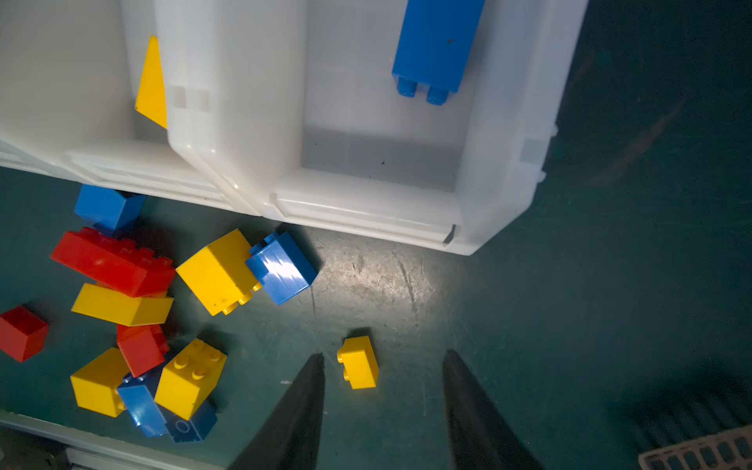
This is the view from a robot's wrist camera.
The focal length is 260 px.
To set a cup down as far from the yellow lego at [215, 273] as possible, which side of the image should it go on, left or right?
Right.

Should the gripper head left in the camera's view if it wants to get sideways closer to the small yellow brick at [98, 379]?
Yes.

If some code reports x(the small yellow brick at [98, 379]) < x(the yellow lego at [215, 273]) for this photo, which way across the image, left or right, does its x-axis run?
Right.

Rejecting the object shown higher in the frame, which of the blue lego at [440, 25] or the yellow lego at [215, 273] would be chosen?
The yellow lego.

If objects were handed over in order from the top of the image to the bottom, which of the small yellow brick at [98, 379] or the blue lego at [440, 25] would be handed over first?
The blue lego.

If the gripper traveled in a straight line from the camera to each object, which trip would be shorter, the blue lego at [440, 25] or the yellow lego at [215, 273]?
The blue lego.

